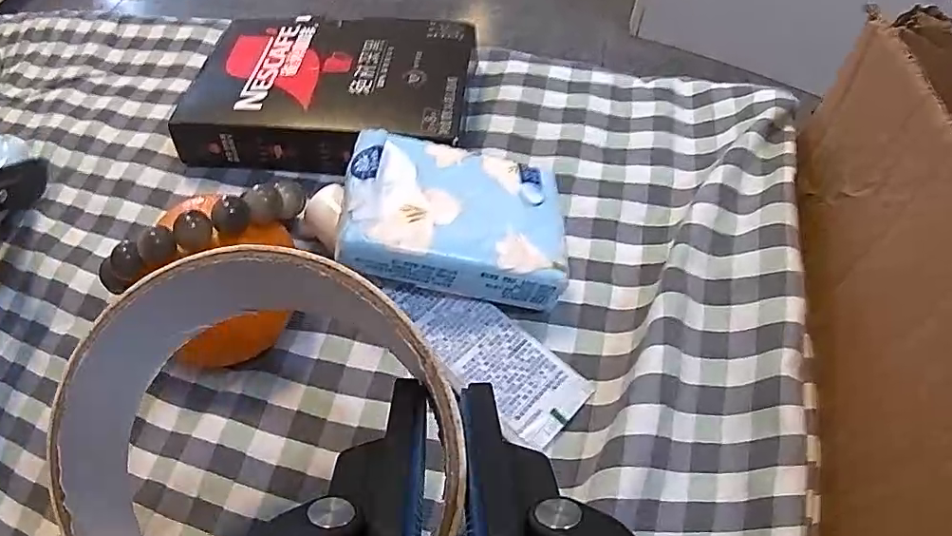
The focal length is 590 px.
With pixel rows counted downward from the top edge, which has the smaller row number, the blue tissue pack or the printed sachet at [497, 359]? The blue tissue pack
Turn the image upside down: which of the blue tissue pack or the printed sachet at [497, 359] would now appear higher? The printed sachet
